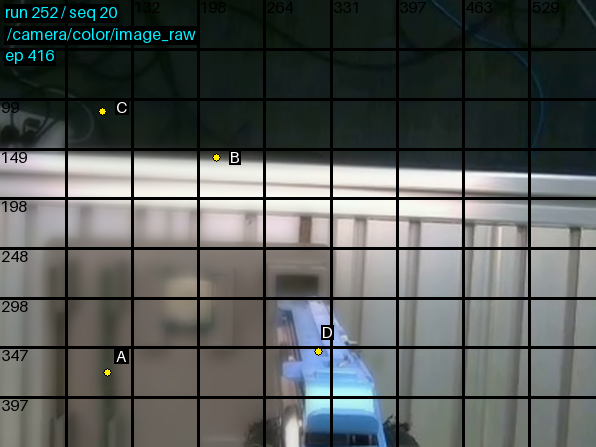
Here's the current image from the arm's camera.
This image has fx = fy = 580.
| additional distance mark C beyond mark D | 41.6 inches |
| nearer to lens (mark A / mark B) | mark A |
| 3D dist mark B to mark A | 34.8 inches |
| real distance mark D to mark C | 46.2 inches |
